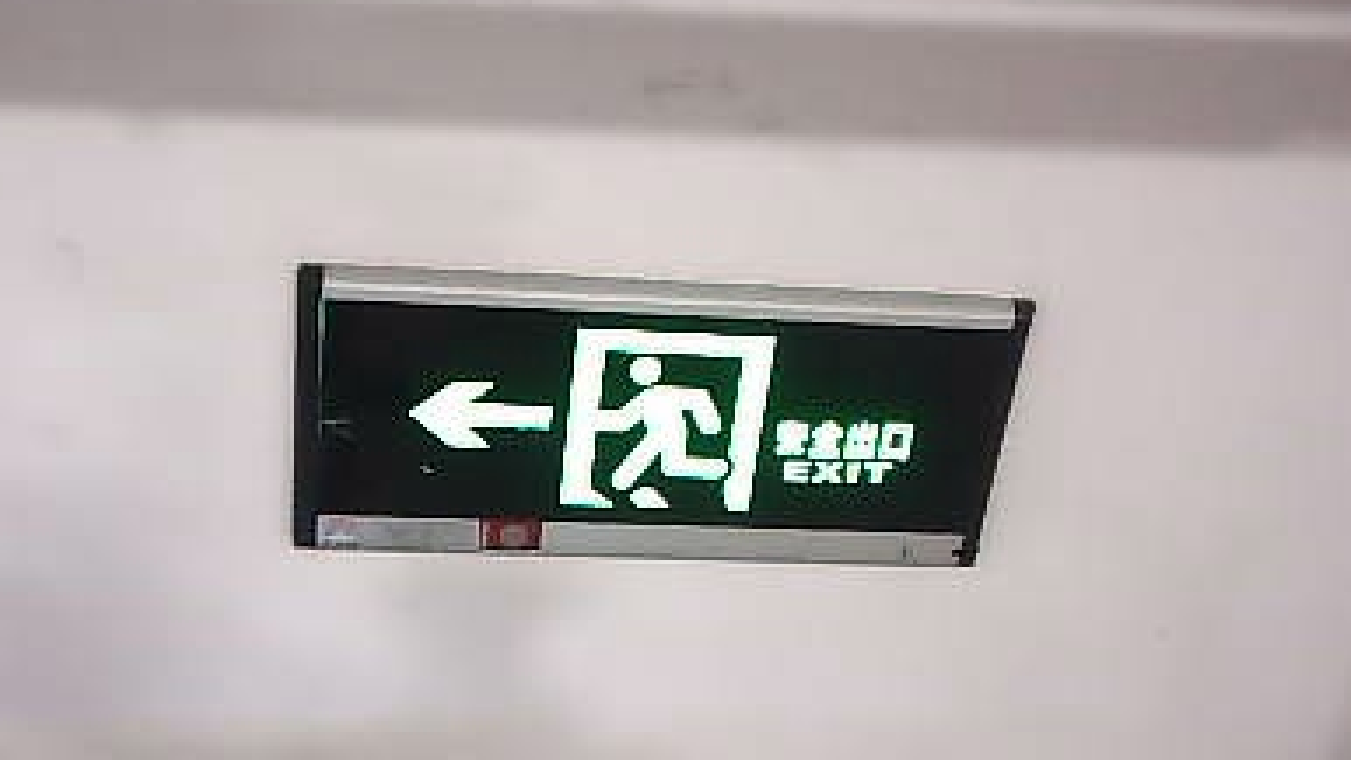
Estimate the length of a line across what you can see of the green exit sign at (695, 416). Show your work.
True span ≈ 35.8 cm
Opposite edges: (300, 406), (1003, 425)
Apparent span = √((1003 − 300)² + (425 − 406)²) = 703 px
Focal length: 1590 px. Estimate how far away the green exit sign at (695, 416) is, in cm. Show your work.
Depth = focal length × true span ÷ apparent span = 1590 × 35.8 ÷ 703 = 81.0 cm
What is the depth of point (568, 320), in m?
0.77
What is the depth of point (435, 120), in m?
0.72
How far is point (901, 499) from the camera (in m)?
0.84
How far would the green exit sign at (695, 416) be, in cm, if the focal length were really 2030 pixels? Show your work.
Depth = focal length × true span ÷ apparent span = 2030 × 35.8 ÷ 703 = 103.4 cm
